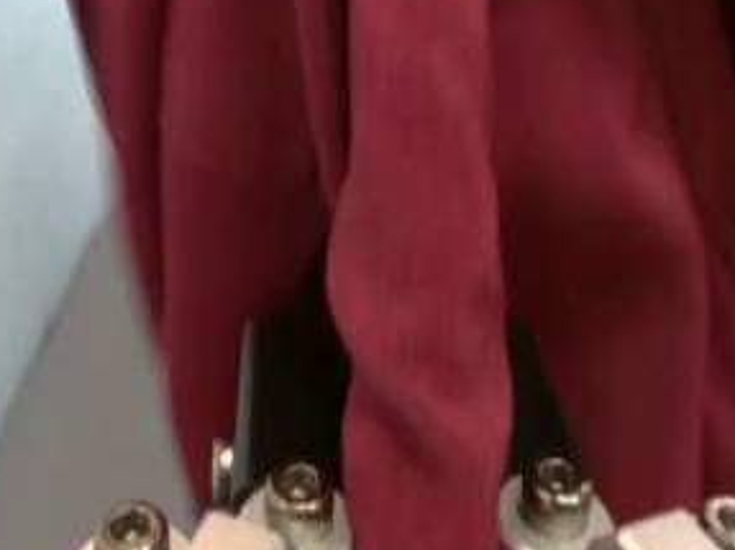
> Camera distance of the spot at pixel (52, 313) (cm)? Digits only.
64.6
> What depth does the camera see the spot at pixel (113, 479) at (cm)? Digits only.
55.3
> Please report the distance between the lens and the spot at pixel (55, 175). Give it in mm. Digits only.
646
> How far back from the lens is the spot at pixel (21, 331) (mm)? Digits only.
606
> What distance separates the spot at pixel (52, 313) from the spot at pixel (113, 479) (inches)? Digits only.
5.8
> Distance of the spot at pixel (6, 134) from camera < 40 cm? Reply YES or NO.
NO
